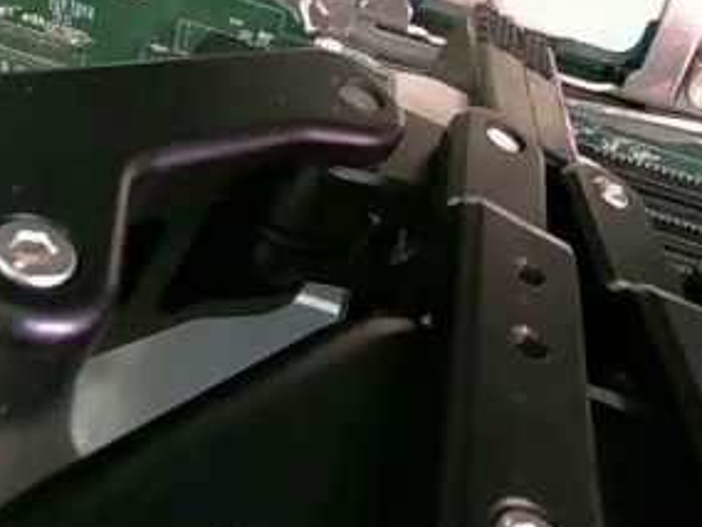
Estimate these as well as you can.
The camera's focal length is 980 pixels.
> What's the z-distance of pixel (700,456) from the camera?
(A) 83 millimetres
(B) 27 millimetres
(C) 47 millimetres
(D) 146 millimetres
A
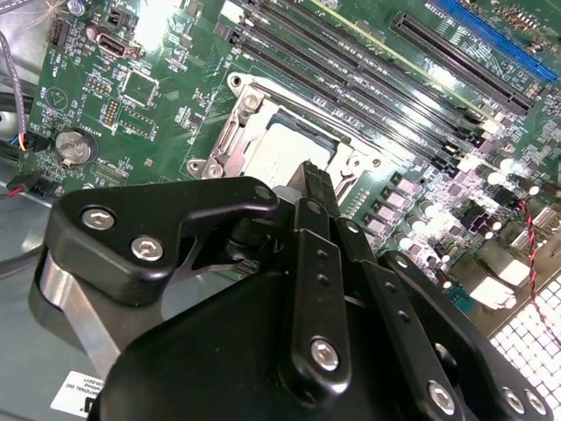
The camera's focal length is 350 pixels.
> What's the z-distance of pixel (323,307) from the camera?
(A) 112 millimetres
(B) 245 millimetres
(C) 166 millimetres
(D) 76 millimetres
D
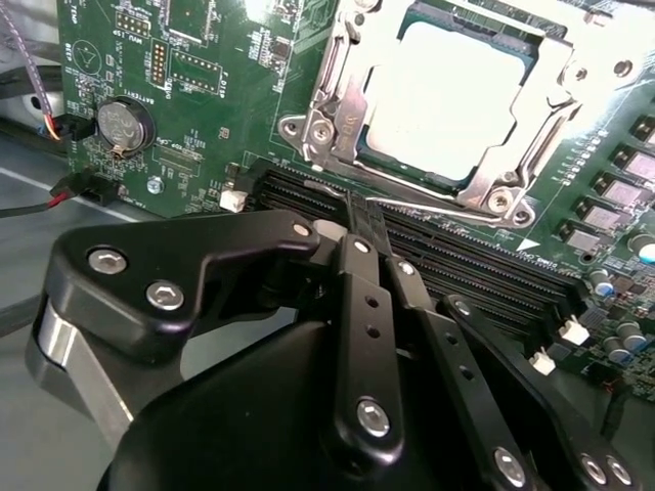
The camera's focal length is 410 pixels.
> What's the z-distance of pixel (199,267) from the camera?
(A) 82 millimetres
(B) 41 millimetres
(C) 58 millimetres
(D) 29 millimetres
A
